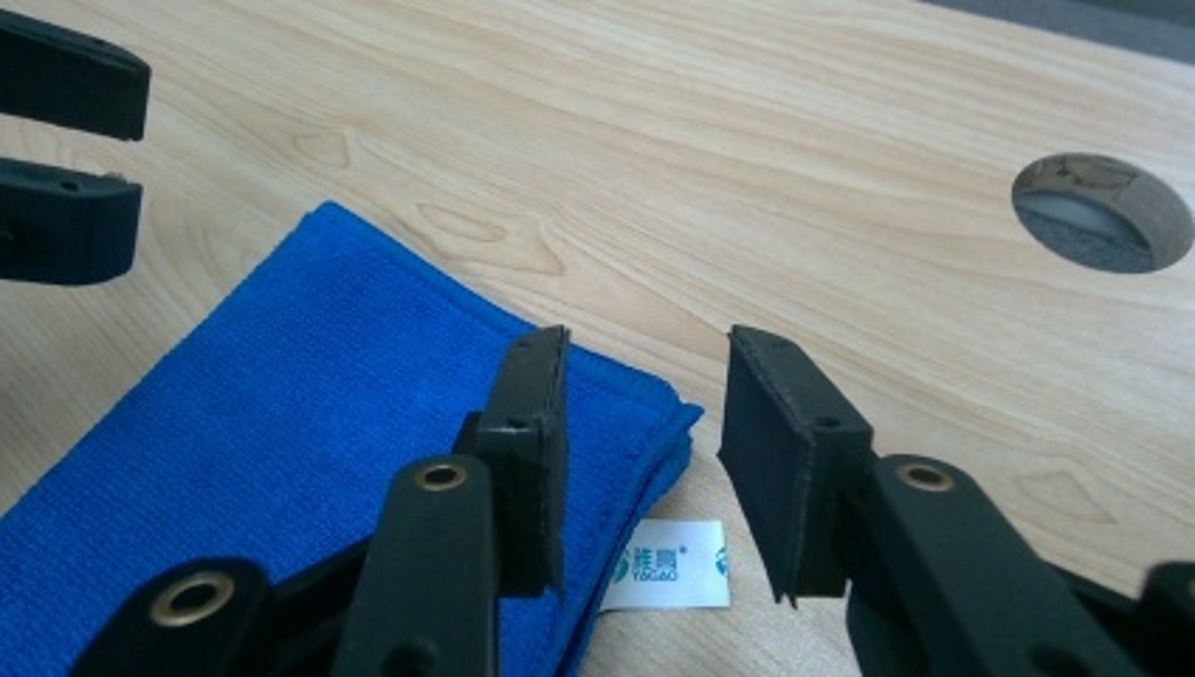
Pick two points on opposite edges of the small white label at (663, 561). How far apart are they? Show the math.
True size ≈ 2.0 cm
Endpoints: (662, 519), (665, 607)
Apparent size = √((665 − 662)² + (607 − 519)²) = 88 px
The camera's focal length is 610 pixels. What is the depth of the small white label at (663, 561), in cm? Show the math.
Depth = focal length × true size / apparent size = 610 × 2.0 / 88 = 13.9 cm
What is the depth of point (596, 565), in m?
0.12
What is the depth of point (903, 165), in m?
0.21
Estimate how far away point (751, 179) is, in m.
0.21
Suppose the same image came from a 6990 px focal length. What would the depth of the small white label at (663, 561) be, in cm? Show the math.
Depth = focal length × true size / apparent size = 6990 × 2.0 / 88 = 158.9 cm
